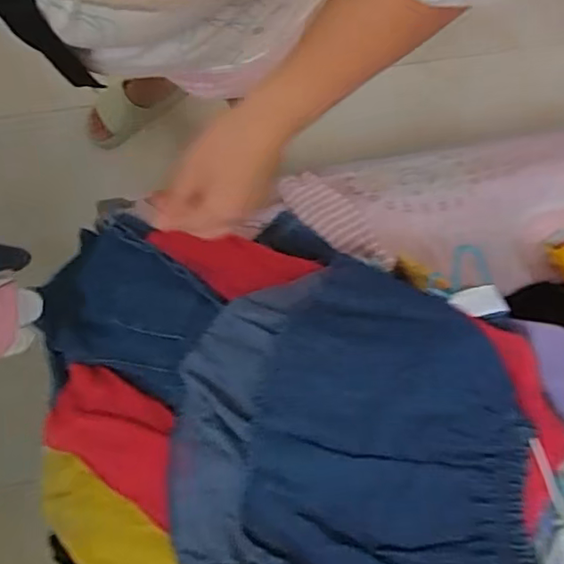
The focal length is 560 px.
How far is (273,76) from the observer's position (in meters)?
0.373

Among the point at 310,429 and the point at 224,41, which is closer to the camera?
the point at 224,41

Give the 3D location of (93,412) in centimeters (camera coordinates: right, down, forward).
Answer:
(-20.2, 12.8, 61.5)

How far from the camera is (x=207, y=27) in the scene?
0.417 meters

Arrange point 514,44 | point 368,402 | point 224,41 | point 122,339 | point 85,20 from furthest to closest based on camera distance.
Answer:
point 514,44, point 122,339, point 368,402, point 224,41, point 85,20

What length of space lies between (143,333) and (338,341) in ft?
0.688

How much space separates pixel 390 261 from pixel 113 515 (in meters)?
0.446

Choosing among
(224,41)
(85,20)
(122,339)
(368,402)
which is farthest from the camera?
(122,339)

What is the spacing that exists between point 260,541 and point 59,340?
31.5cm

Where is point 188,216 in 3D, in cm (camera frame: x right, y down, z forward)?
(-6.8, -5.0, 39.4)

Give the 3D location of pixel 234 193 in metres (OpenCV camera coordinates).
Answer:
(-0.036, -0.067, 0.397)

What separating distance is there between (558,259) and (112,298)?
24.24 inches

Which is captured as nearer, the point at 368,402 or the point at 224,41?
the point at 224,41

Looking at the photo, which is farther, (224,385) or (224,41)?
(224,385)

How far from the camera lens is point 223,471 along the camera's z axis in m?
0.566

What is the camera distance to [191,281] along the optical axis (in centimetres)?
64.6

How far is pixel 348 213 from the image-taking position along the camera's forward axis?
31.91 inches

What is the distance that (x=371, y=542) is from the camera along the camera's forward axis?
1.772 ft

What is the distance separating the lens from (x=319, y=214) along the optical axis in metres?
0.809

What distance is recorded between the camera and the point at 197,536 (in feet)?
1.870

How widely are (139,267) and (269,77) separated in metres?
0.362

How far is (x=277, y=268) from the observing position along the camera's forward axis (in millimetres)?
695

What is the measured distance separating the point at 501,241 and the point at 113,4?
678mm
